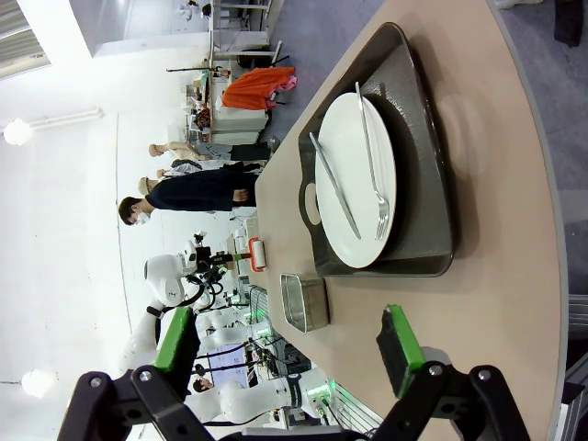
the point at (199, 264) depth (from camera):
110 centimeters.
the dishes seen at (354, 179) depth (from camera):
49 centimeters.
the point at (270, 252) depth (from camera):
118 centimeters.
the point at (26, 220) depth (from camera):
358 centimeters.
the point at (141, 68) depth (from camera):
356 centimeters.
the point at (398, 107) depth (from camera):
38 centimeters.
